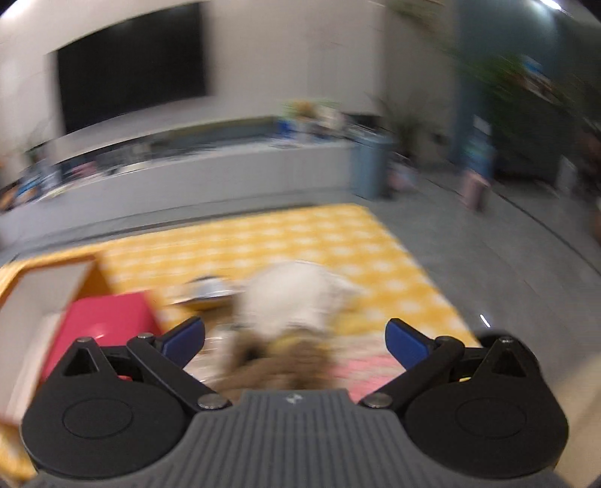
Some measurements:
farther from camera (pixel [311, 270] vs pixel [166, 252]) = Pixel [166, 252].
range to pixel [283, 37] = 1.477 m.
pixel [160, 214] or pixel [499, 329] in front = Pixel [499, 329].
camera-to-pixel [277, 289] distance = 0.380 m.
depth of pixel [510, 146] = 1.889 m.
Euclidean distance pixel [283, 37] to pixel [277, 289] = 1.856 m.
